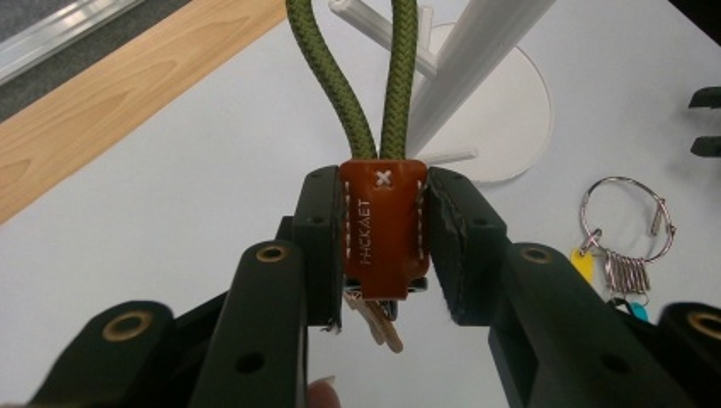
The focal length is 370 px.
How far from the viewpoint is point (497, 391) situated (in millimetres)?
307

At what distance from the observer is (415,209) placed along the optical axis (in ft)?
0.320

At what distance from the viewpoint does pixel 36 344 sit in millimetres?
253

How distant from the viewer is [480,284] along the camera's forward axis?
0.079 m

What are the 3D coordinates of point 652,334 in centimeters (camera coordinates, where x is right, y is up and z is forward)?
(5.2, -2.3, 6.5)

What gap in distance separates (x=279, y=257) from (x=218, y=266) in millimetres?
237

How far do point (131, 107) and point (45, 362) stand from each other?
0.206 m

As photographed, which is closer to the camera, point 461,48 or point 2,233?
point 461,48

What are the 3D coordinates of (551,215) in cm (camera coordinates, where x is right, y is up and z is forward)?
(18.4, -1.0, 35.4)

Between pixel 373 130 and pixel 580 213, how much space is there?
0.720 feet

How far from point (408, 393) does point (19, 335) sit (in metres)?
0.283

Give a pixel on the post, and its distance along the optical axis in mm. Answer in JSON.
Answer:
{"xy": [475, 58], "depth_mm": 125}

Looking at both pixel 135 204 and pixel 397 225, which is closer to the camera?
pixel 397 225

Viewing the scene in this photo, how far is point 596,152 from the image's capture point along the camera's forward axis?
0.381 m

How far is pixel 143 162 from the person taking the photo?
0.962 ft

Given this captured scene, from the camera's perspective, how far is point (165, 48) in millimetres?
338

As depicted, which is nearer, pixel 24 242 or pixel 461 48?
pixel 461 48

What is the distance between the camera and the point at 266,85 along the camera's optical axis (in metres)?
0.327
